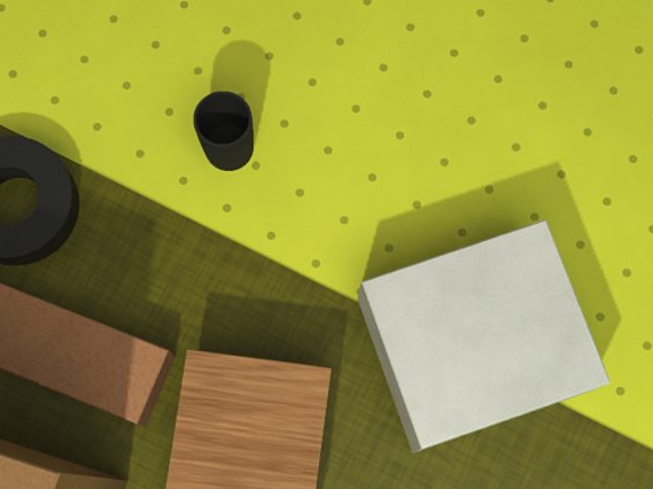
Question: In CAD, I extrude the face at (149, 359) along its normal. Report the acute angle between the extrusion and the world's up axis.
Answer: 0°

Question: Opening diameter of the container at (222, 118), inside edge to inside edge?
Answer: 0.027 m

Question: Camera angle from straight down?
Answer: 14°

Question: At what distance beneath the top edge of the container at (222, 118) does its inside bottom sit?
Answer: 0.041 m

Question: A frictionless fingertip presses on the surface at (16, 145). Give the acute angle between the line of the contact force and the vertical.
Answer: 0°

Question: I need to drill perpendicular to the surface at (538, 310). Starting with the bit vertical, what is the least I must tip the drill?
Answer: 0°

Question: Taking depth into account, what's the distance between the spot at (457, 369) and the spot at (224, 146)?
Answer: 0.162 m

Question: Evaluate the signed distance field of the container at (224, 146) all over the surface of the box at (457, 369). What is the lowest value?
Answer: 0.095 m

